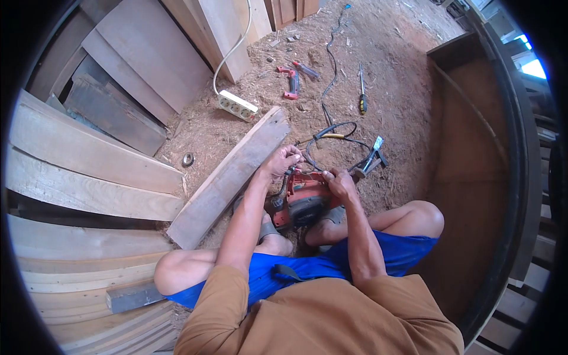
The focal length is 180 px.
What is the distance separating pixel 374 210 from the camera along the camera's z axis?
2.310 ft

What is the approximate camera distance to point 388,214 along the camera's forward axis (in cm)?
42.6

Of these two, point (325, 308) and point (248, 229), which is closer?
point (325, 308)

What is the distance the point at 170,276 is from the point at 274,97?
26.48 inches

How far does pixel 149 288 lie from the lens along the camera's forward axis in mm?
418

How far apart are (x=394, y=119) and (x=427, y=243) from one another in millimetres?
648

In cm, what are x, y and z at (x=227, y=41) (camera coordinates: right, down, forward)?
(-19.4, -47.3, 46.6)

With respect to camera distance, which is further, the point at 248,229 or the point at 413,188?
the point at 413,188

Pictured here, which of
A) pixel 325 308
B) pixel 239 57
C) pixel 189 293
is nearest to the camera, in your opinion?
pixel 325 308

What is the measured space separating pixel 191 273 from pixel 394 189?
2.718 feet

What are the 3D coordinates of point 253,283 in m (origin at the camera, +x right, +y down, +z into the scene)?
(-0.076, 0.252, 0.390)

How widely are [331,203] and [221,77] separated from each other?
0.642 meters

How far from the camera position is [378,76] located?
2.559 feet

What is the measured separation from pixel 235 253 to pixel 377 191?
0.634 metres

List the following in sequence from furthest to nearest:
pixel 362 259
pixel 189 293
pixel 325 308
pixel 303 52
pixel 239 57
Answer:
pixel 303 52 > pixel 239 57 > pixel 362 259 > pixel 189 293 > pixel 325 308

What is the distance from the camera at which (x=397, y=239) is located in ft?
1.176

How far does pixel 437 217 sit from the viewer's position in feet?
1.106

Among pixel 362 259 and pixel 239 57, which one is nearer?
pixel 362 259

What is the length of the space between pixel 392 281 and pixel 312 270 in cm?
20.2

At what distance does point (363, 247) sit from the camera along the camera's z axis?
0.375 m

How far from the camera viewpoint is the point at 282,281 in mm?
403

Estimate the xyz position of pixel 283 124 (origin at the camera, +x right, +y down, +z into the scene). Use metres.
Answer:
(-0.002, -0.186, 0.587)

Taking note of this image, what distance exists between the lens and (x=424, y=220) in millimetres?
347
